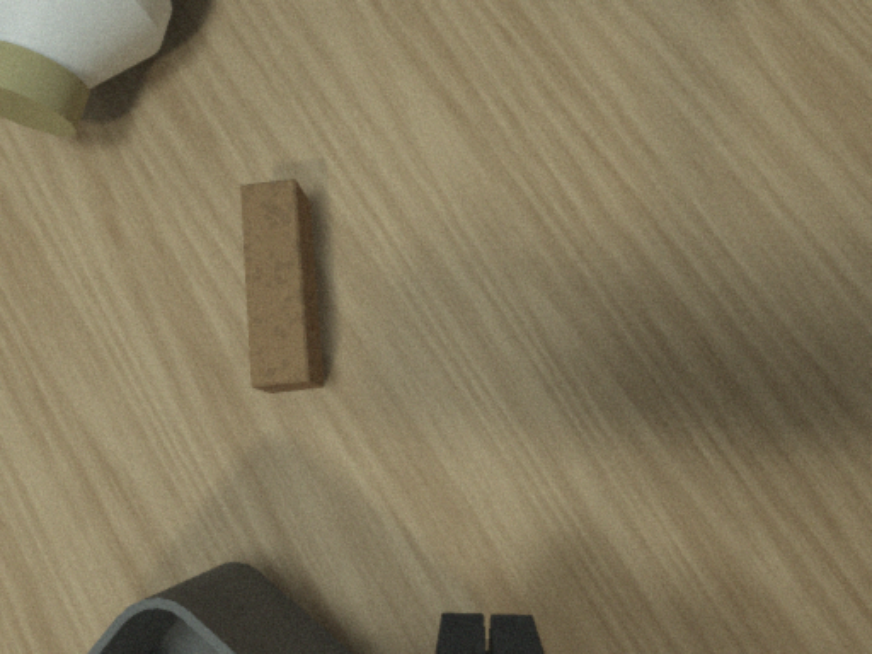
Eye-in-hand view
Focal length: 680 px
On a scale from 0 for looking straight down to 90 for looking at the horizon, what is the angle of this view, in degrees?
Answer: 11°
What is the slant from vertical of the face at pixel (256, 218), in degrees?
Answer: 90°
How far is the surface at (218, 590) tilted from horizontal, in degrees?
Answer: 90°
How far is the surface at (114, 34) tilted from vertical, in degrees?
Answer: 6°
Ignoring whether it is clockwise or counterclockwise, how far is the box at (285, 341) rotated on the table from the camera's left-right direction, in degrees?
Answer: 84°
